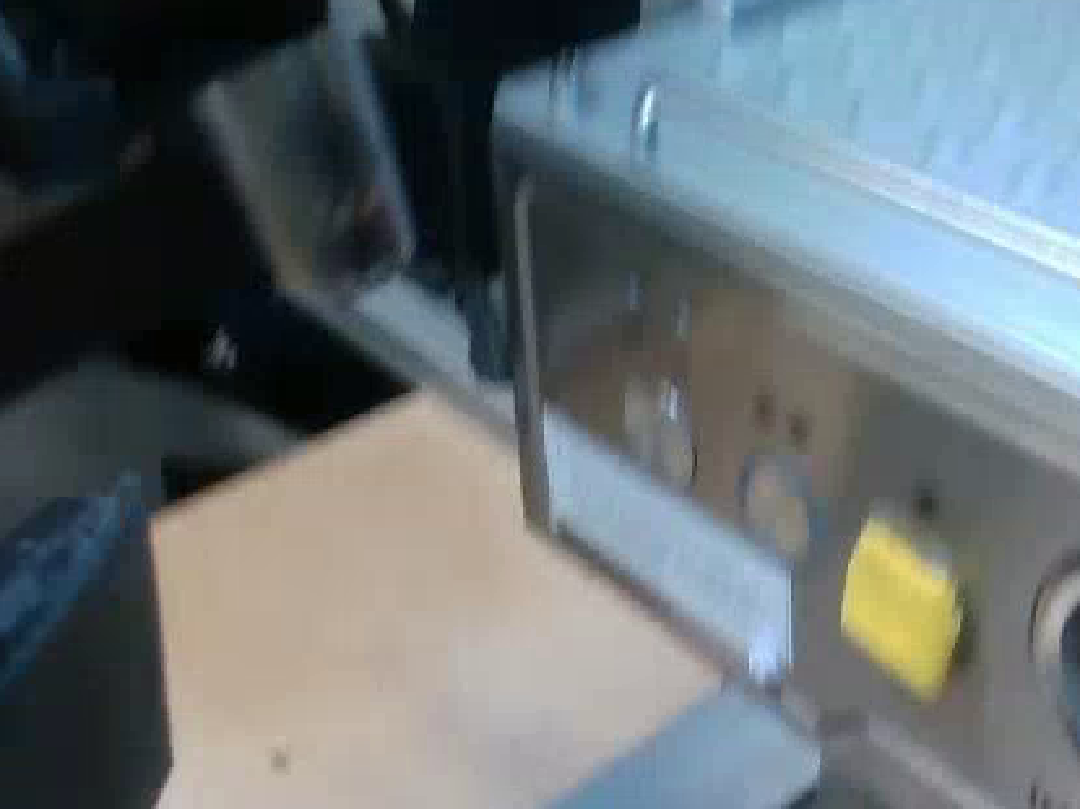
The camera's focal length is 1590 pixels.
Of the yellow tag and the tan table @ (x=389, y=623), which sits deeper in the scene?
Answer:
The tan table
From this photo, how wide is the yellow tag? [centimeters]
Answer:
2.1cm
